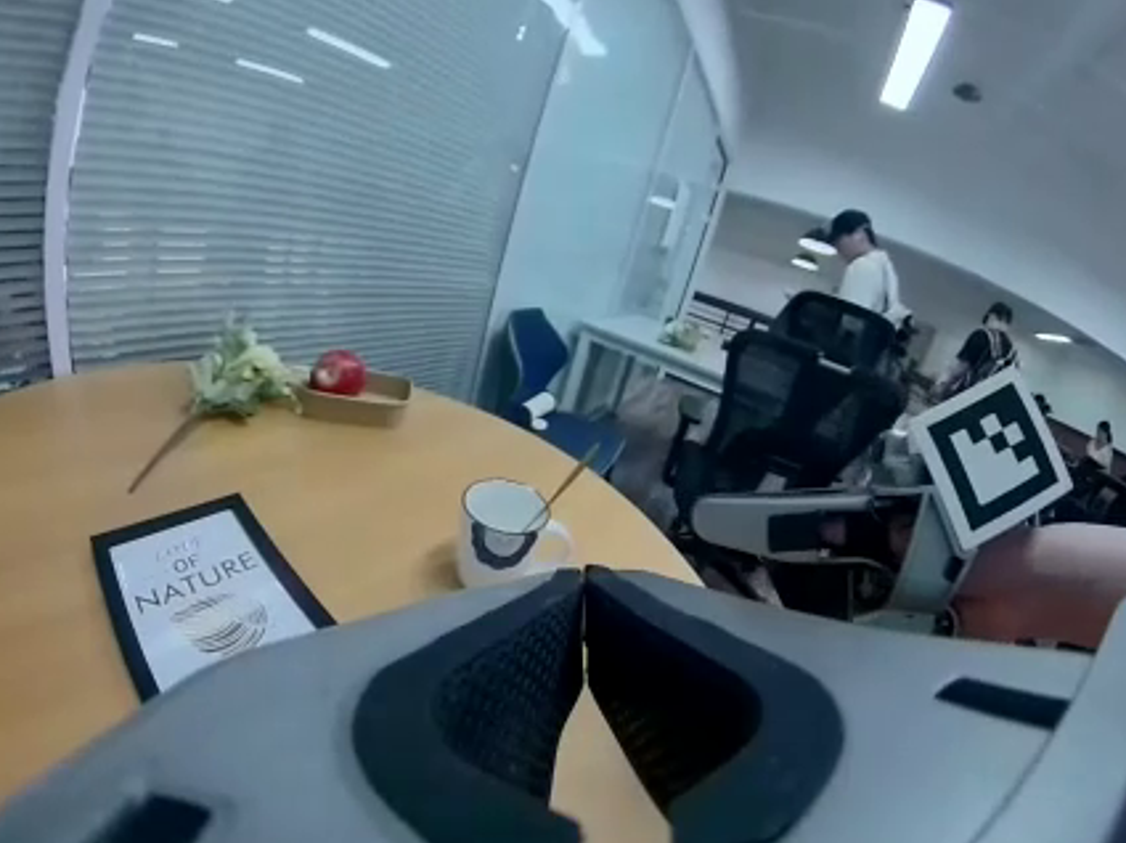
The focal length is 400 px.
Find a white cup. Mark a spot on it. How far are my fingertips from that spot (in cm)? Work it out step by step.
Where the fingertips would meet: at (595, 556), depth: about 11.0 cm
White cup: at (507, 534), depth: about 30.4 cm
Forward = object depth - fingertip depth = 30.4 - 11.0 = 19.4 cm
Right of the fingertips: about -5.6 cm
Down from the fingertips: about 7.5 cm
Straight-line distance = sqrt(forward^2 + right^2 + down^2) = sqrt(19.4^2 + (-5.6)^2 + 7.5^2) = 21.5 cm
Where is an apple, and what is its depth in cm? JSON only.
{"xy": [335, 372], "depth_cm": 54.5}
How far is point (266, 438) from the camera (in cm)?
44.6
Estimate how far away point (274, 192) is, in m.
0.60
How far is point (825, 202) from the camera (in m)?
3.25
